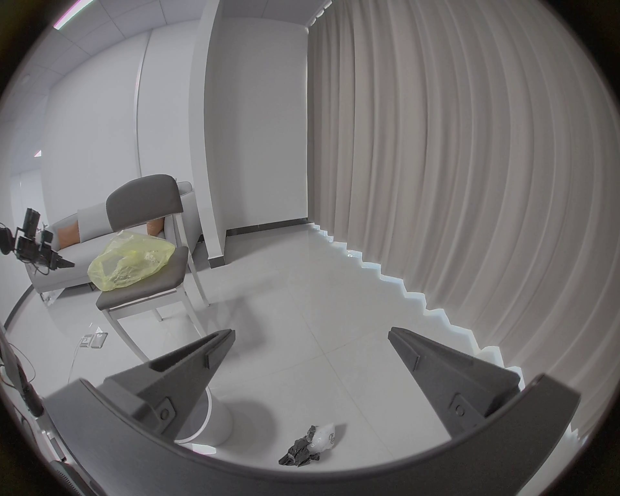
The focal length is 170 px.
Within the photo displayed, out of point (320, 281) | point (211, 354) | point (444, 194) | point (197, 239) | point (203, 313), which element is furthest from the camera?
point (197, 239)

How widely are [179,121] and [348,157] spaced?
6.157 feet

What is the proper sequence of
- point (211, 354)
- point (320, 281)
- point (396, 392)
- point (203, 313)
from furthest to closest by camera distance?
point (320, 281)
point (203, 313)
point (396, 392)
point (211, 354)

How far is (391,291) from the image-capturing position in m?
1.07

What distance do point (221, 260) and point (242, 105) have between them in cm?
171.1

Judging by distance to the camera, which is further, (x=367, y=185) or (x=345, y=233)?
(x=345, y=233)

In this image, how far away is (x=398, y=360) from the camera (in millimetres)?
624

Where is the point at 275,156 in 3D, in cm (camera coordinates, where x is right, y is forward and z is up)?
(-41.5, 185.5, 111.8)

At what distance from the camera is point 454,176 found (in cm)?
63.2

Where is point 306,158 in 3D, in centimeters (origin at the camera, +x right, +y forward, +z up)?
(-4.3, 201.5, 117.2)

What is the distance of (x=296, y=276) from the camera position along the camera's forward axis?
1248 millimetres

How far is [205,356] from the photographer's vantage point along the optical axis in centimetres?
6.0

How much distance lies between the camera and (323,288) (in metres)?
1.13

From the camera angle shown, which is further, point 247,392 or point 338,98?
point 338,98

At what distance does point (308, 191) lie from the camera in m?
2.17

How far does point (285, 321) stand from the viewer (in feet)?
2.85

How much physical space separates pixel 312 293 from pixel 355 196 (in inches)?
33.88

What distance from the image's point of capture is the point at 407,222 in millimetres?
975

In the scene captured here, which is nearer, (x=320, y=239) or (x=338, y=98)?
(x=338, y=98)

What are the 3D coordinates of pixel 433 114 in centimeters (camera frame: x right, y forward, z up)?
(64.8, 60.5, 70.8)

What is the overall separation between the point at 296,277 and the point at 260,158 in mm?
1476

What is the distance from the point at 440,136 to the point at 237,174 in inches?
75.10

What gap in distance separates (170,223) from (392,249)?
1.64 meters
